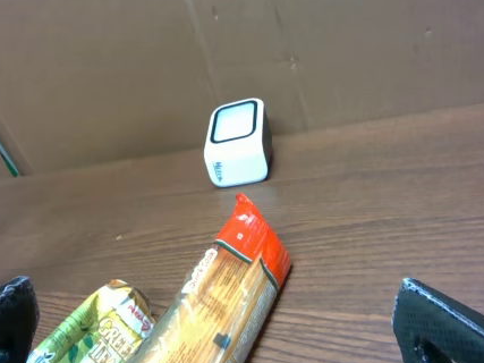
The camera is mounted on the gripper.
Prompt: Compute the x-y correction (gripper frame, no approach) needed to point the gripper at the green packet near (100, 334).
[A] left by 0.099 m, up by 0.193 m
[B] right by 0.099 m, down by 0.193 m
[C] left by 0.099 m, down by 0.193 m
[D] right by 0.099 m, up by 0.193 m
Response: C

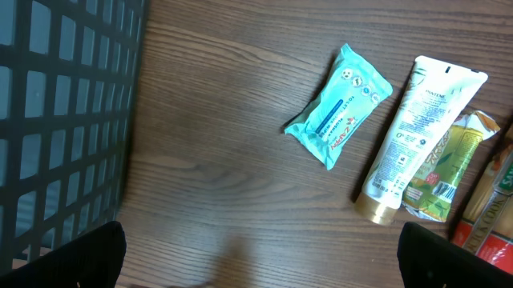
Prompt: Compute the x-y correction (gripper frame, no approach) needed to point the gripper at the white tube near (444, 84).
[A] right by 0.224 m, up by 0.002 m
[B] left by 0.224 m, up by 0.002 m
Response: A

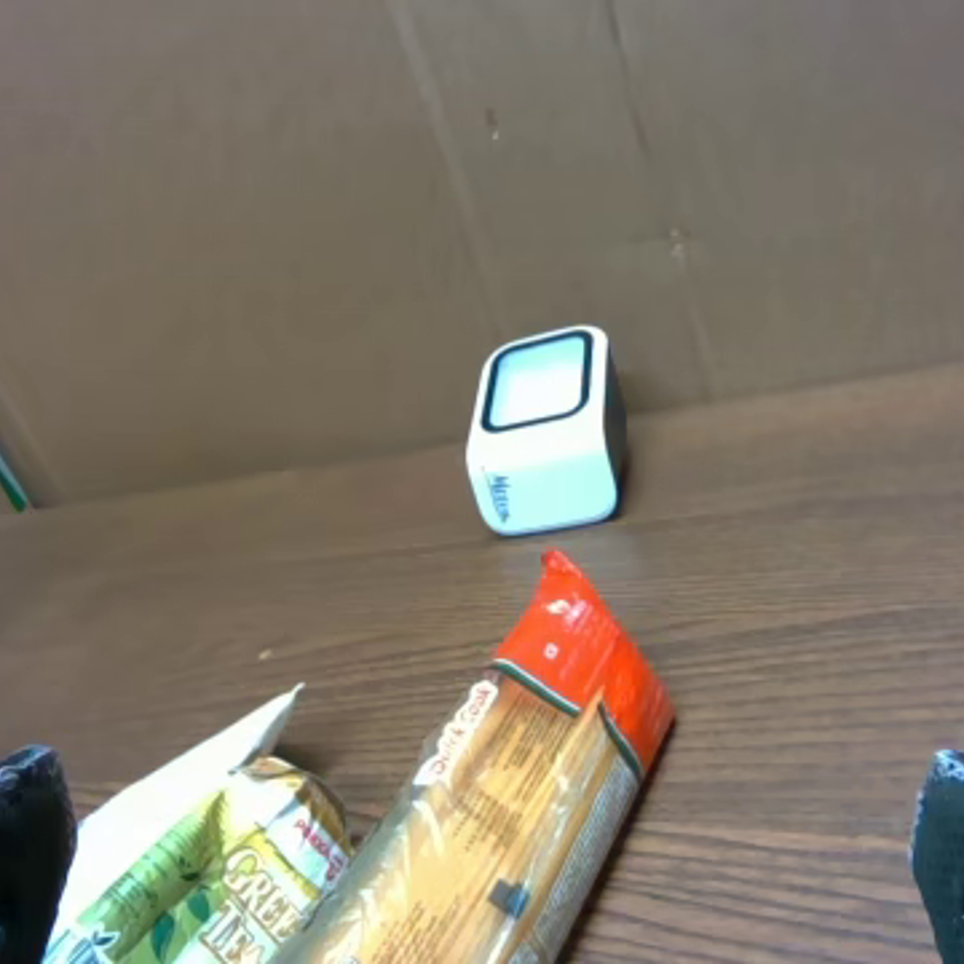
Prompt: Compute the x-y correction (gripper frame, no approach) needed to point the gripper at the green packet near (210, 868).
[A] right by 0.103 m, up by 0.189 m
[B] left by 0.103 m, up by 0.189 m
[C] right by 0.103 m, down by 0.189 m
[D] left by 0.103 m, down by 0.189 m
Response: D

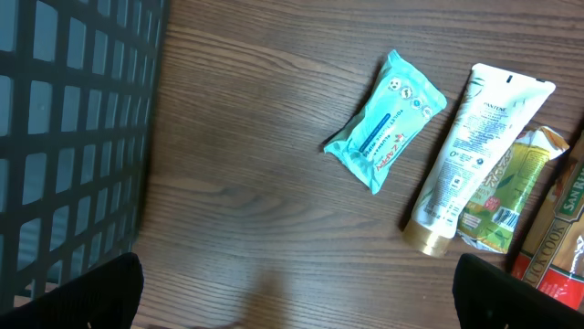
Prompt: Compute the x-y correction (gripper frame, no approach) needed to point the gripper at the grey basket near (82, 49).
[A] left by 0.125 m, down by 0.057 m
[B] right by 0.125 m, up by 0.057 m
[C] left by 0.125 m, up by 0.057 m
[D] right by 0.125 m, down by 0.057 m
Response: C

